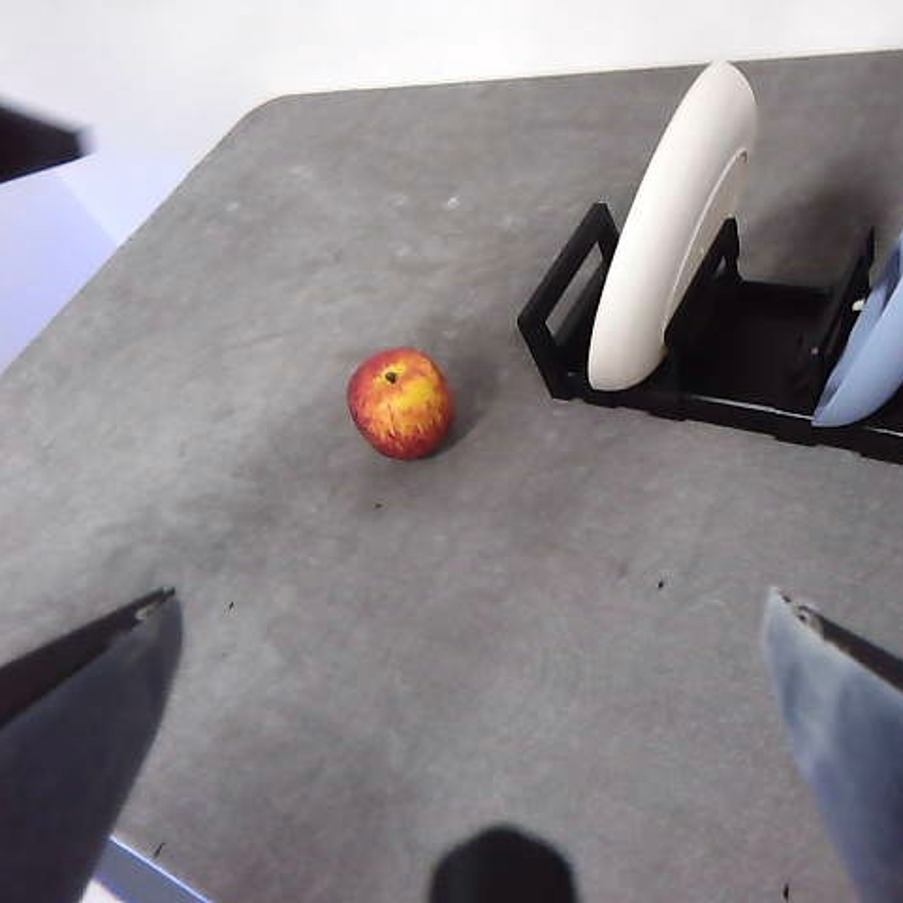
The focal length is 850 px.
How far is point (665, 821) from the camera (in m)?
0.41
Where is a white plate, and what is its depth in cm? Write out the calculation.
Pixel: (676, 226)
Edge pixels: (600, 390), (743, 75)
Size in pixels = sqrt((743 - 600)^2 + (390 - 75)^2) = 346 px
True size: about 17.9 cm
Depth = focal length * true size / size in pixels = 850 * 17.9 / 346 = 44.0 cm
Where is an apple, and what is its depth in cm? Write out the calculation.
Pixel: (399, 399)
Edge pixels: (361, 362), (441, 442)
Size in pixels = sqrt((441 - 361)^2 + (442 - 362)^2) = 113 px
True size: about 7.9 cm
Depth = focal length * true size / size in pixels = 850 * 7.9 / 113 = 59.4 cm
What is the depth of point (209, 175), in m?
1.01
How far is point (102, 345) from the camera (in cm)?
86.2
